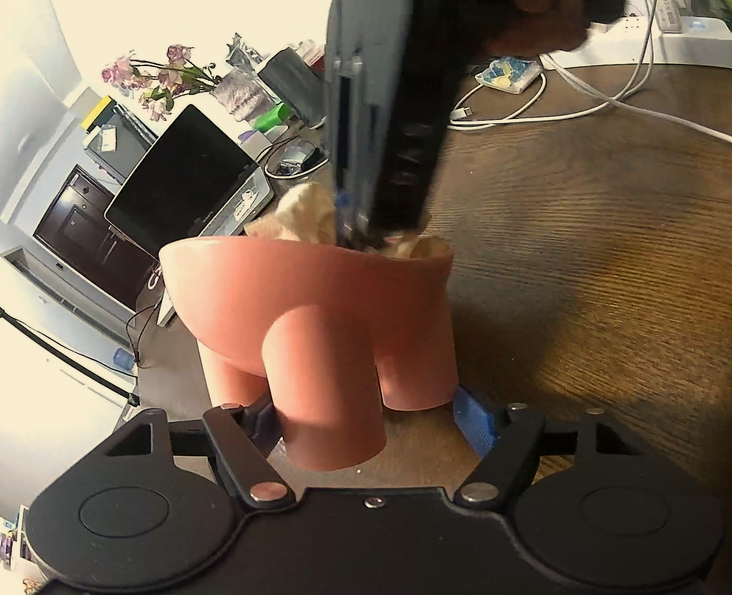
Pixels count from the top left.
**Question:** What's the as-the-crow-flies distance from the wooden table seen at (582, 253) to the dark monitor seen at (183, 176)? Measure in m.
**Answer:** Approx. 0.73m

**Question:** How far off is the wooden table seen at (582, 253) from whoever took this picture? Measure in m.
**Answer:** Approx. 0.16m

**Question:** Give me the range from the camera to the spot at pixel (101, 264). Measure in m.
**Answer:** Approx. 2.70m

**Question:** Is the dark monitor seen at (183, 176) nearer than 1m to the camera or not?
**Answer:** Yes

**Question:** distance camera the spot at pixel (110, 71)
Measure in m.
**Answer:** Approx. 0.57m

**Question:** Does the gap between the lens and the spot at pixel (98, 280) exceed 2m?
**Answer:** Yes

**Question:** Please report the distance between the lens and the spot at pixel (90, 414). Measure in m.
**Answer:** Approx. 2.34m

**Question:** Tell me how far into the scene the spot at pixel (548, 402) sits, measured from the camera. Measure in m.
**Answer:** Approx. 0.14m

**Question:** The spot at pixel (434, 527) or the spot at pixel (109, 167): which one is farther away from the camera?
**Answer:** The spot at pixel (109, 167)

